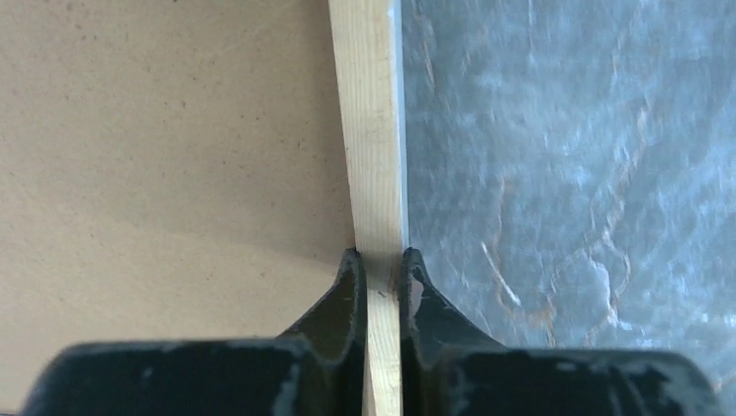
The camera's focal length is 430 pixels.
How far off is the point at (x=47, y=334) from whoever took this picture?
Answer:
~0.209m
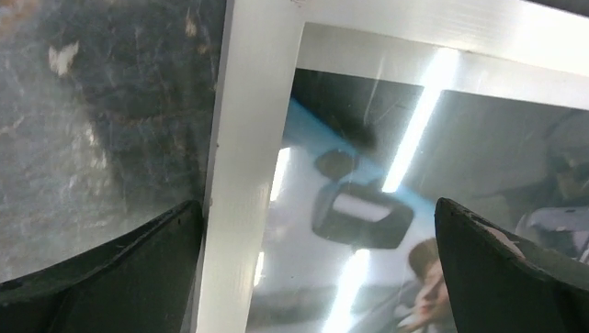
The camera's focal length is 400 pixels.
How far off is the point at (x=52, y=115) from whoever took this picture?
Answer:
~0.129m
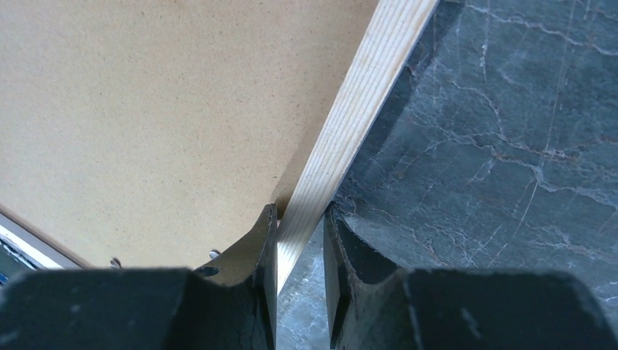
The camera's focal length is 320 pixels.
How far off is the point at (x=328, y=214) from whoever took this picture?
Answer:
~0.132m
